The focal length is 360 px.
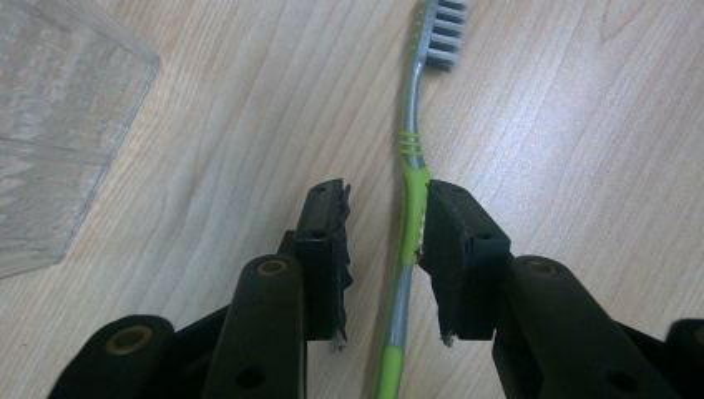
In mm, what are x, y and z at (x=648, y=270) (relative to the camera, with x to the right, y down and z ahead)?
(119, 28, 142)

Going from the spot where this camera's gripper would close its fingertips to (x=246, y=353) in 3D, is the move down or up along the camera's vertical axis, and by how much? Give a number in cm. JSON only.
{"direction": "down", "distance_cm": 1.6}

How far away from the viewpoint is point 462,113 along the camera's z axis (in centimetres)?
14.4

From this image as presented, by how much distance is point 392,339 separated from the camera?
13.5 centimetres

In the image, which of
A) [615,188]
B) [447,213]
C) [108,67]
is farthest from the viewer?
[615,188]

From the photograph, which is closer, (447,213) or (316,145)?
(447,213)

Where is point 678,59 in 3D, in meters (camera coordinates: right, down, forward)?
(0.131, -0.056, 0.142)

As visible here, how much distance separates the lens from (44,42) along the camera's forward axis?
3.82 inches

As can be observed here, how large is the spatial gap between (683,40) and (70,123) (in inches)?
9.04

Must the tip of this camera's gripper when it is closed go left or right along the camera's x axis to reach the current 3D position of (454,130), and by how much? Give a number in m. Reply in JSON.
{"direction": "right", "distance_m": 0.031}

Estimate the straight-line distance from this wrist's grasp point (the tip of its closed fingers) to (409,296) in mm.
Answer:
43

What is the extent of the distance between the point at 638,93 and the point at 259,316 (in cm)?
16.6

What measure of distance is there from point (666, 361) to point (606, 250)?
0.096m

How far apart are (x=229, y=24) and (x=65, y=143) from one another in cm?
7.5

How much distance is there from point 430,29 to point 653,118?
3.81 inches

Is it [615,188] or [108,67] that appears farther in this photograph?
[615,188]

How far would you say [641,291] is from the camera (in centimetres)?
14.2

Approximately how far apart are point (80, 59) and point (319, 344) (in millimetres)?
130

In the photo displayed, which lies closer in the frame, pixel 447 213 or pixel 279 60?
pixel 447 213

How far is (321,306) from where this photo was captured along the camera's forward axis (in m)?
0.080

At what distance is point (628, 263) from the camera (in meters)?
0.142

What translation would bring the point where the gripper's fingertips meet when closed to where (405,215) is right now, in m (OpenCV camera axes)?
(0.011, 0.000, 0.026)

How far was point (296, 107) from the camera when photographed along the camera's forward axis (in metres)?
0.146

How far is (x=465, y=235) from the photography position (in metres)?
0.076

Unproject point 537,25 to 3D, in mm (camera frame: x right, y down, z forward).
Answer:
(75, -70, 143)

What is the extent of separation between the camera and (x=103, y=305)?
0.148 m

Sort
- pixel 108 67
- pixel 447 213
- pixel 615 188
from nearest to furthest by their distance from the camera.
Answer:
1. pixel 447 213
2. pixel 108 67
3. pixel 615 188
